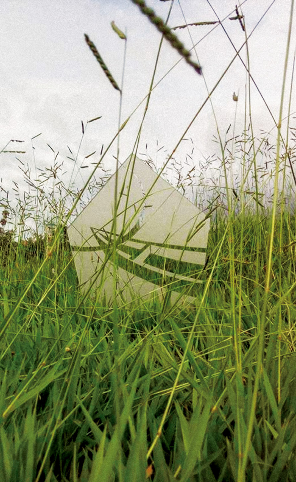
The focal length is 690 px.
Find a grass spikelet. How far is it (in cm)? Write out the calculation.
Pixel: (101, 62)
Opposite edges: (84, 34), (119, 91)
Size in the image = sqrt((119 - 84)^2 + (91 - 34)^2) = 67 px
Actual size: about 4.3 cm
Distance from the camera = focal length * actual size / size in the image = 690 * 4.3 / 67 = 44.3 cm
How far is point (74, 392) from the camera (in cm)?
56.0
